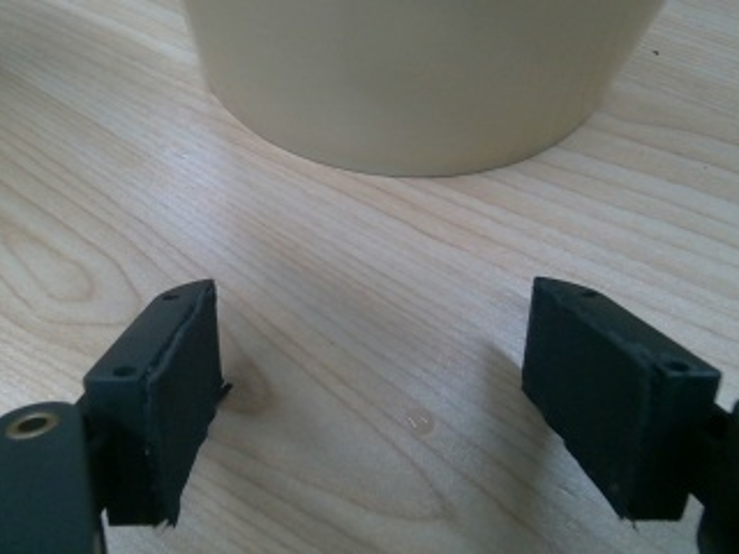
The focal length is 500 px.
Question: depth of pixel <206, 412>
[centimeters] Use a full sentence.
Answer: From the lens, pixel <206, 412> is about 7.9 centimeters away.

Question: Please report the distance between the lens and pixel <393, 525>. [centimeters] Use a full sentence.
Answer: Relative to the camera, pixel <393, 525> sits at a depth of 9.2 centimeters.

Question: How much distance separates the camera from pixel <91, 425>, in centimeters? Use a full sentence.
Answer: In camera coordinates, pixel <91, 425> has a depth of 5.8 centimeters.

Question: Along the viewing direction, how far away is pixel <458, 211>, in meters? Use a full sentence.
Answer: From the viewpoint of this photo, pixel <458, 211> is 0.130 meters away.

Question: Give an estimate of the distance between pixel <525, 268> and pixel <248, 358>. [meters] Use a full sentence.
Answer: The direct distance between pixel <525, 268> and pixel <248, 358> works out to 0.068 meters.

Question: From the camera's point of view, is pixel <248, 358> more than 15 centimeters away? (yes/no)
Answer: No.

